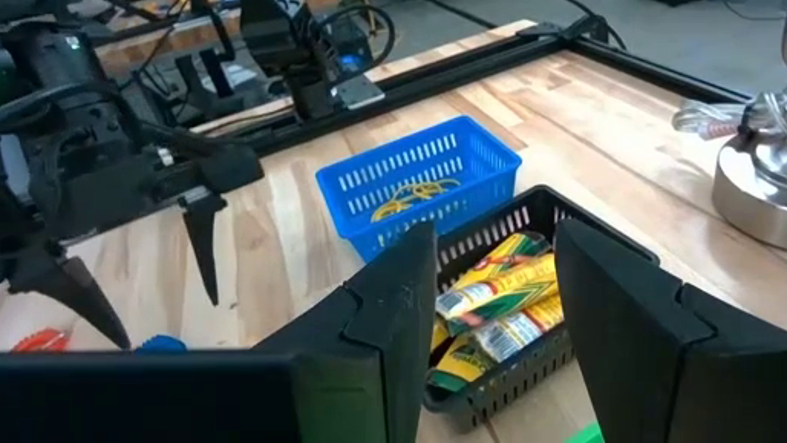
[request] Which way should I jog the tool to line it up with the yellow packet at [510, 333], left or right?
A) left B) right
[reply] B)
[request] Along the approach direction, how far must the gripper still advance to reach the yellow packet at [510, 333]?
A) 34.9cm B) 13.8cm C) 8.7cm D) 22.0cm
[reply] B)
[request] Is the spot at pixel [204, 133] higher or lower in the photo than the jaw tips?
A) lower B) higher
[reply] B)
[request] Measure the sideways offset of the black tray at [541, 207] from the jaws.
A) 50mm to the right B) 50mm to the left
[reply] A)
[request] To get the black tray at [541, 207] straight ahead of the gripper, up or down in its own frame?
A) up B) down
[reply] B)
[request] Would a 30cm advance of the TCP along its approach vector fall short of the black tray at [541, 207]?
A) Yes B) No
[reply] B)
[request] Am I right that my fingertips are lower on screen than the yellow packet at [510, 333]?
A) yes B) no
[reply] B)
